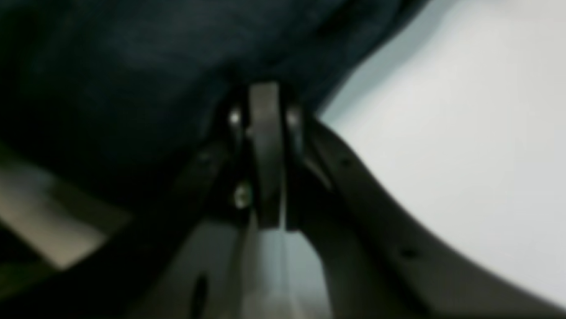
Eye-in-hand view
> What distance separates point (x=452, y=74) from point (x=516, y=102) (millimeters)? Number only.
24
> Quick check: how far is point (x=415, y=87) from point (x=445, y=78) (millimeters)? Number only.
12
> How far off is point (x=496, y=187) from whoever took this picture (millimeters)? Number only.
119
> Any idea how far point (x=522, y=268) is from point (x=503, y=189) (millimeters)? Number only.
26
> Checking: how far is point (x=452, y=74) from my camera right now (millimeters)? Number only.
129
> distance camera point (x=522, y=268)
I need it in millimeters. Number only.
114
